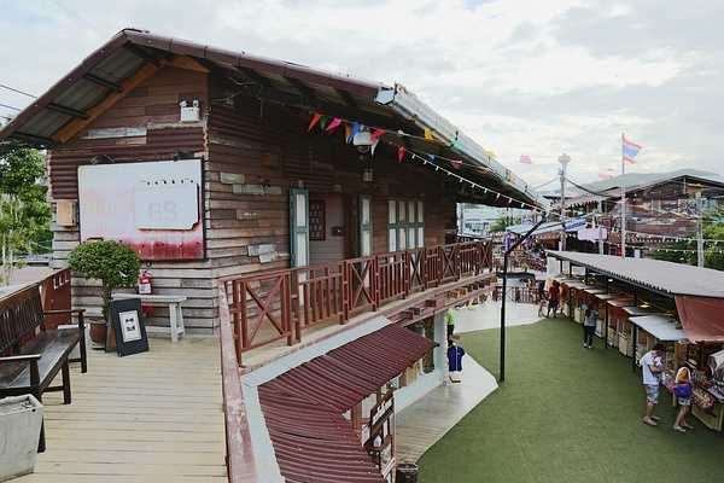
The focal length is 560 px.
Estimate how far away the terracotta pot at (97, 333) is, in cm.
775.4
